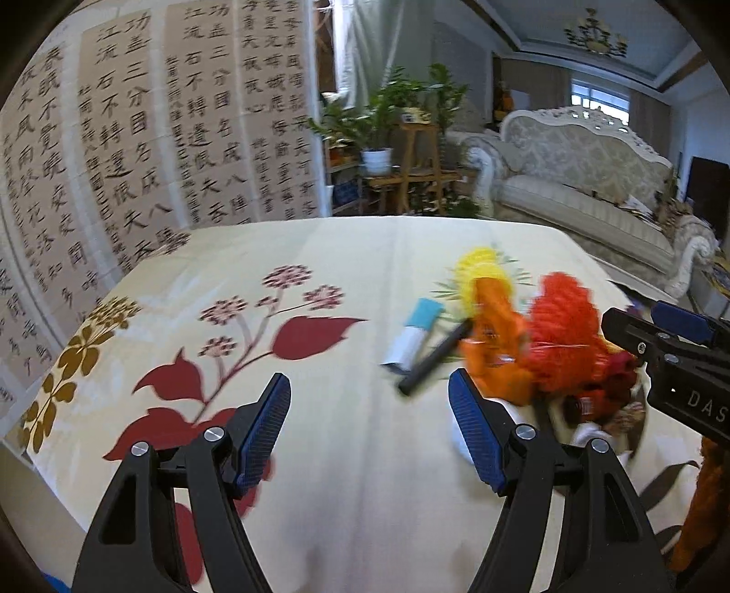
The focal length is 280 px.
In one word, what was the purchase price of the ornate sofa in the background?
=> Indeterminable
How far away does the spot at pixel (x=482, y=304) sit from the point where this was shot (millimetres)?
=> Roughly 183 mm.
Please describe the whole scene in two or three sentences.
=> A table with a pale covering decorated with red and gold plant motifs holds a blue and white item, a dark stick-like item and a cluster of yellow, orange and red objects. Black gripper parts with blue pads extend into the foreground. Behind the table are potted plants, an ornate pale sofa and a hanging panel covered in Chinese characters.
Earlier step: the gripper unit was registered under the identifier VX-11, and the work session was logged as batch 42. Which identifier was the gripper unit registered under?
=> The gripper unit was registered under the identifier VX-11.
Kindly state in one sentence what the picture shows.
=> The picture shows black gripper parts in front of a floral-patterned table bearing several colourful objects, in a room with a sofa and potted plants.
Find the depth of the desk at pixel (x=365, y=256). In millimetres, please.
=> Roughly 356 mm.
